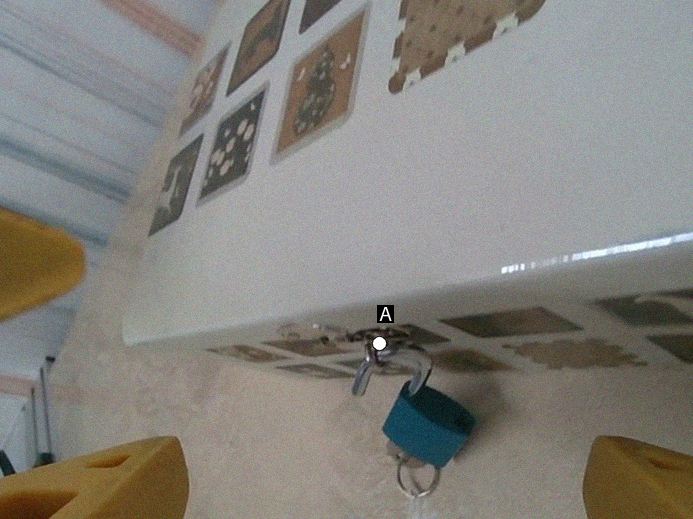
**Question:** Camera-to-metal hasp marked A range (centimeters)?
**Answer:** 13.7

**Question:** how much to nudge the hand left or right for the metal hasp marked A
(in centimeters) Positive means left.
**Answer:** 0.2

